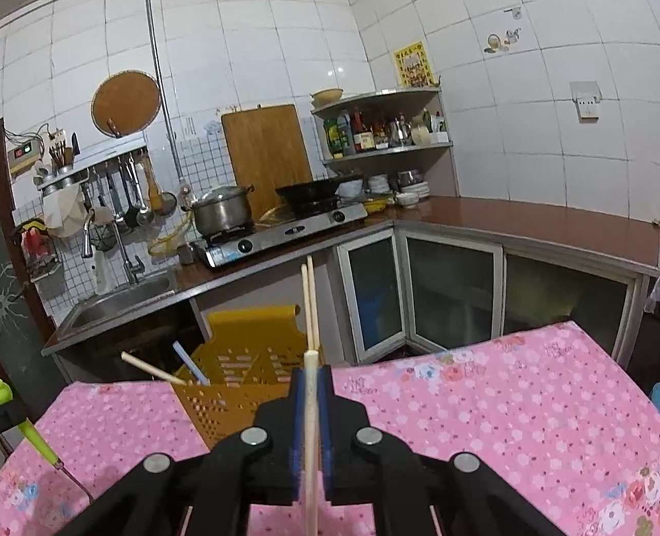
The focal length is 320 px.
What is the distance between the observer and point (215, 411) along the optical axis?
0.938 ft

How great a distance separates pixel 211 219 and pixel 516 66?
1.55 m

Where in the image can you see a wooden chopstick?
(311, 448)

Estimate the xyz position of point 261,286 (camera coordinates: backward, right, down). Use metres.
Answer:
(-1.200, -0.264, 0.069)

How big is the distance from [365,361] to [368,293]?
33.4 cm

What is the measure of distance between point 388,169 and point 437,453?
181.5cm

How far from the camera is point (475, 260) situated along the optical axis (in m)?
1.07

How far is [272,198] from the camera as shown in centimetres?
166.1

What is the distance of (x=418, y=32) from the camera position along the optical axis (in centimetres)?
141.2

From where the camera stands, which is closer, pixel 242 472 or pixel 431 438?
pixel 242 472

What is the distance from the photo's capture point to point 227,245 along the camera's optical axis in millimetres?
1117

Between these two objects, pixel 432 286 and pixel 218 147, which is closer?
pixel 432 286

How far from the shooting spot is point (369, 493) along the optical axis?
6.0 cm

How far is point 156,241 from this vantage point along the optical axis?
1337 millimetres

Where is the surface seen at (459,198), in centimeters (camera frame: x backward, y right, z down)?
(-165.8, 73.7, -40.4)

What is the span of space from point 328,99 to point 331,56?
0.43 m

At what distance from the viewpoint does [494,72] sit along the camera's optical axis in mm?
1175

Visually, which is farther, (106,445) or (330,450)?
(106,445)

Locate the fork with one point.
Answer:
(41, 445)
